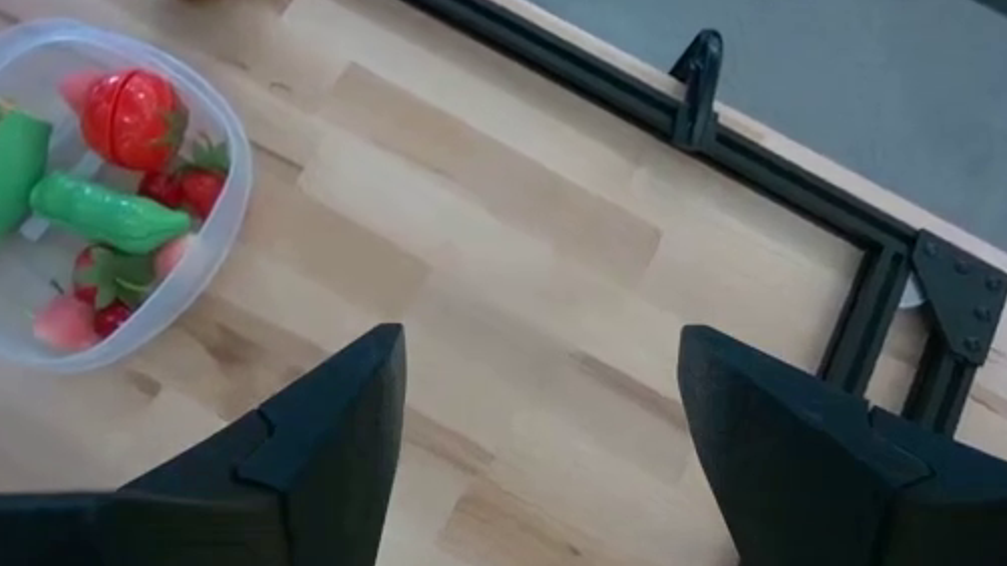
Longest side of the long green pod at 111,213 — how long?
about 7.4 cm
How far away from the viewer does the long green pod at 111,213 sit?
about 33.1 cm
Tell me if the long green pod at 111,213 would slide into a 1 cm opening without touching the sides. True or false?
false
